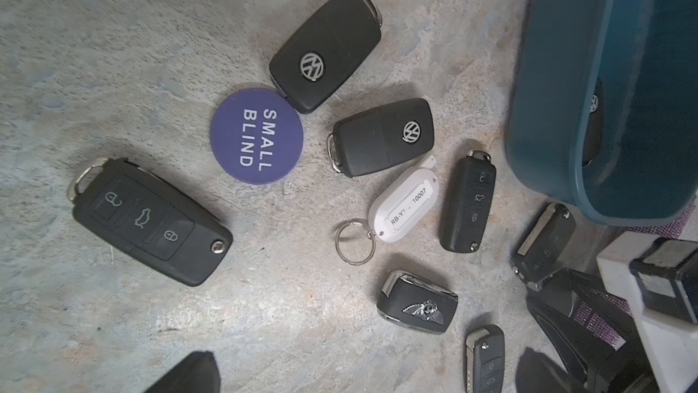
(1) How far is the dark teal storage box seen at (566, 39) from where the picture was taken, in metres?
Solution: It's roughly 0.197 metres from the lens.
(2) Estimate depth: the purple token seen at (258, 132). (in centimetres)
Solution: Roughly 17.0 centimetres from the viewpoint.
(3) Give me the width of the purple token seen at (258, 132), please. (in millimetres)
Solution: 46 millimetres or so.
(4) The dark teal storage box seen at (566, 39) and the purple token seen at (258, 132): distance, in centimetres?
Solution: Just about 18.8 centimetres.
